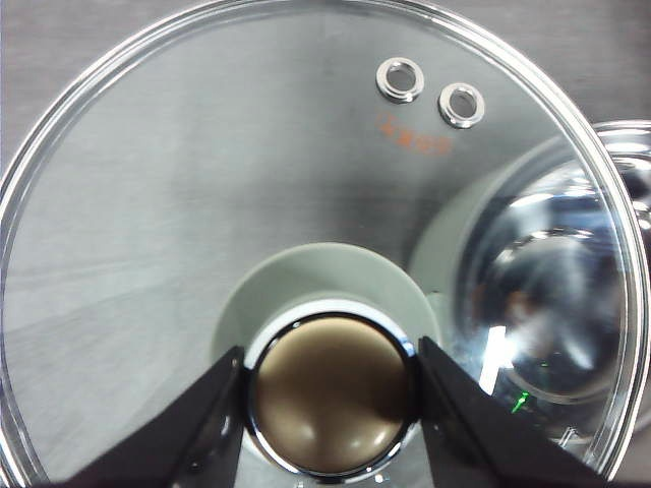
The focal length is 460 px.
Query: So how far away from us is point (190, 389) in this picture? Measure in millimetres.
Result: Depth: 80 mm.
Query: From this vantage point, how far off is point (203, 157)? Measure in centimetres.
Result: 42.0 cm or so.
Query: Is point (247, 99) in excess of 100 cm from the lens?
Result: No
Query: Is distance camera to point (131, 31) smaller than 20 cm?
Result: No
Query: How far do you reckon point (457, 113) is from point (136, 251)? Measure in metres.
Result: 0.315 m or so.
